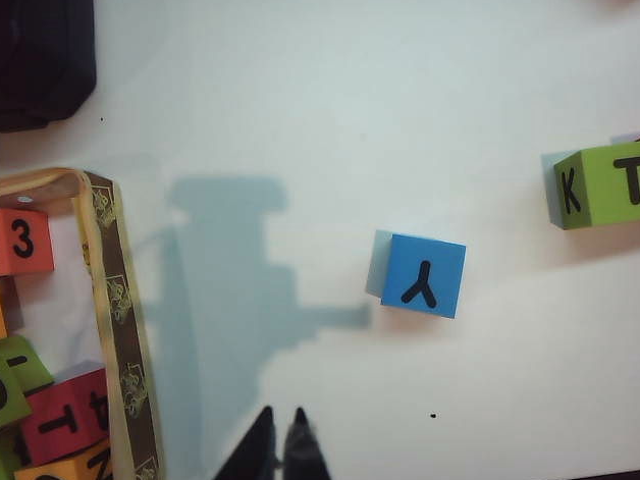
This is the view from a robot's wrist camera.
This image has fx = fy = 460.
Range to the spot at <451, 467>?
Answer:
approx. 35.3 centimetres
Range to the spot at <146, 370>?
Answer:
approx. 38.7 centimetres
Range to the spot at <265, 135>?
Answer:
approx. 38.5 centimetres
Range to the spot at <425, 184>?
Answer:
approx. 36.4 centimetres
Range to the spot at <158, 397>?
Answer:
approx. 38.9 centimetres
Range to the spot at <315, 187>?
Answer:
approx. 37.7 centimetres
